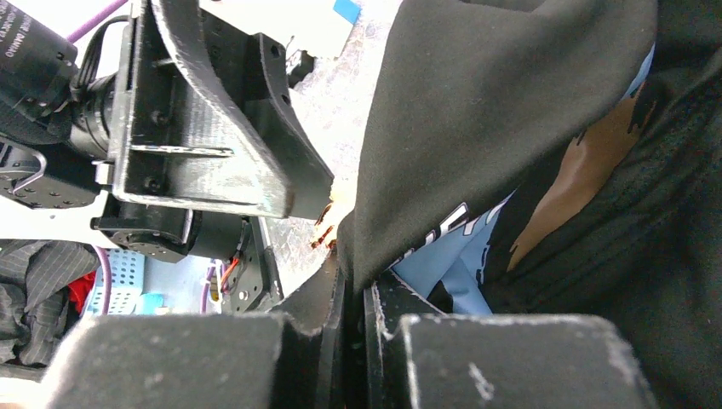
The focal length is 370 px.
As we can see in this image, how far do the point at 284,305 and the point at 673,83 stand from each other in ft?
0.558

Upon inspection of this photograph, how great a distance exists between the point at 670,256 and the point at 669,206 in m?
0.021

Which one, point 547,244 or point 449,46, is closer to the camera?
point 449,46

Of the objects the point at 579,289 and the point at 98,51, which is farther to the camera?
the point at 98,51

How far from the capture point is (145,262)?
0.773 m

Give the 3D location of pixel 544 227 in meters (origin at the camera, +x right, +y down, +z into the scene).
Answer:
(0.088, 0.011, 0.174)

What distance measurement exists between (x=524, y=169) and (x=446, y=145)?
23mm

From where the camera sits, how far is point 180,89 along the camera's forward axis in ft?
0.541

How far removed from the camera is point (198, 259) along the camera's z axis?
563 millimetres

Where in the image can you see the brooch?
(328, 226)

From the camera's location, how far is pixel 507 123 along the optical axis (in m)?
0.108

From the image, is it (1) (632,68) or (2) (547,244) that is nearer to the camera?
(1) (632,68)

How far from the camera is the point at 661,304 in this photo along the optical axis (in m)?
0.146

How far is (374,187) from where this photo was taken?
0.334ft

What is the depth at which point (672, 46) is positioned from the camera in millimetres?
144

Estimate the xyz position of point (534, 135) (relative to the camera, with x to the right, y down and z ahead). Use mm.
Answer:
(51, -20, 106)

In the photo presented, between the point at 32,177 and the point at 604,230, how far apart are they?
32.3 cm

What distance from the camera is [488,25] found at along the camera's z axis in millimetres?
111
